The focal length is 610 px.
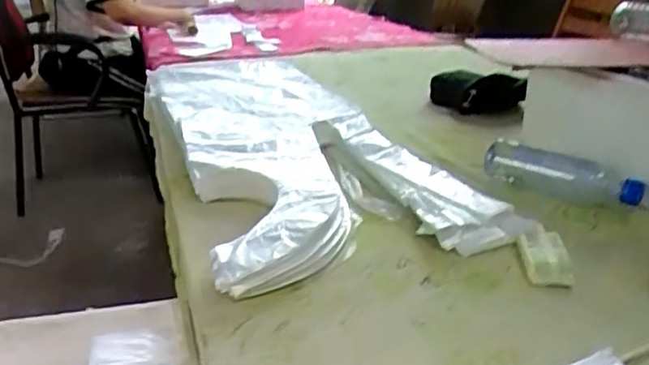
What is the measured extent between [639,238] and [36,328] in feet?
2.236

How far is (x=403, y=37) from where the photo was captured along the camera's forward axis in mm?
2213

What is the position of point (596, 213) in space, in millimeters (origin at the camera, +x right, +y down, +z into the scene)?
(348, 40, 781)

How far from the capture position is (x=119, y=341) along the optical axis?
654 millimetres

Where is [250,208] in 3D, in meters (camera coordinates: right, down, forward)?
(-0.105, 0.036, 0.865)

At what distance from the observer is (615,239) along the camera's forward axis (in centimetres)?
71.7

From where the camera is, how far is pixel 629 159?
0.764m

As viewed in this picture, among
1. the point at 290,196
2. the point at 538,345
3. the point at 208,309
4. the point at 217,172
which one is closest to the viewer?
the point at 538,345

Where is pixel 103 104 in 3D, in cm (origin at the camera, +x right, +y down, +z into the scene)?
(-81.7, -28.9, 225.4)

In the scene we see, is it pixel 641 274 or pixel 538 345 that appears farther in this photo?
pixel 641 274

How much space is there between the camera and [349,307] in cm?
60.3

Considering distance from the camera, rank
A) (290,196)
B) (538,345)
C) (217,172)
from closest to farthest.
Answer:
(538,345)
(290,196)
(217,172)

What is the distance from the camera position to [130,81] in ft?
6.776

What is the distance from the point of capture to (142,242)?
2417 millimetres

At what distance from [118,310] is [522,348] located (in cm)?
42.8

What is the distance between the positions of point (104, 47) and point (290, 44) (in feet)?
2.175

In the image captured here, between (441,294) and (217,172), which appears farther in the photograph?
(217,172)

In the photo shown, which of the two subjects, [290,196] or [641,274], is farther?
[290,196]

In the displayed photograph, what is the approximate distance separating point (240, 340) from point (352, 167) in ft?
1.428

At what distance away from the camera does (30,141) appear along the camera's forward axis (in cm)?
246.4

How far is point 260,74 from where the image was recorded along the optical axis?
53.28 inches

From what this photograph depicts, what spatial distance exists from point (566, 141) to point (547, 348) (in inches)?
16.58

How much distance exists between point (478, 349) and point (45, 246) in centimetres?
173.0
